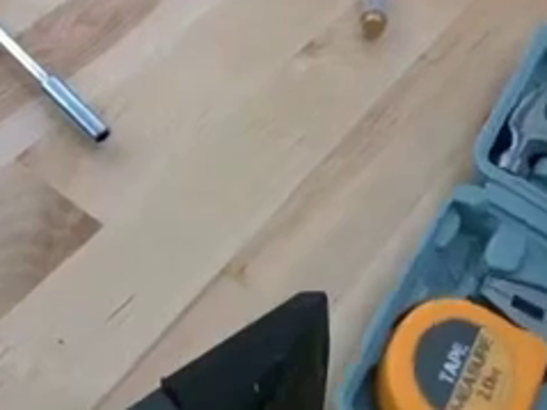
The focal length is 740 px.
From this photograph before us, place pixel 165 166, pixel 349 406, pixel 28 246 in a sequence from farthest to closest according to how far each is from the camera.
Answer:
pixel 165 166
pixel 28 246
pixel 349 406

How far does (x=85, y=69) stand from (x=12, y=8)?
46mm

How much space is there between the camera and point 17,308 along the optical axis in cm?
28.7

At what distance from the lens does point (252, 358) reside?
8.3 centimetres

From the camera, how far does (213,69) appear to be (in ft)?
1.17

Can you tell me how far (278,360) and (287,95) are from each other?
0.28 meters

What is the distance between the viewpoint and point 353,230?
32.3 cm

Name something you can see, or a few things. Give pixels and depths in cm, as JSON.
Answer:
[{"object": "yellow round tape measure", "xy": [463, 379], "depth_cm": 26.6}]

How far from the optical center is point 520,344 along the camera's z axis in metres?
0.28

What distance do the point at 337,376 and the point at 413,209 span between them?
8.7cm

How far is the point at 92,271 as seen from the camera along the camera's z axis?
298 mm

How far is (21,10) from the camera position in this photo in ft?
1.17

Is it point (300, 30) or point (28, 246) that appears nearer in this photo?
point (28, 246)

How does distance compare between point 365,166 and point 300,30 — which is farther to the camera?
point 300,30

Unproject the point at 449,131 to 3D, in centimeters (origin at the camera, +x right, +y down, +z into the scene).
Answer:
(8.8, -3.6, 36.0)

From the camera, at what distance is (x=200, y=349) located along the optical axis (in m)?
0.29

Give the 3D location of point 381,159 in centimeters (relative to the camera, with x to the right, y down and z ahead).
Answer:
(5.1, -2.1, 34.5)

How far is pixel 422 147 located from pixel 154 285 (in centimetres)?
14.1
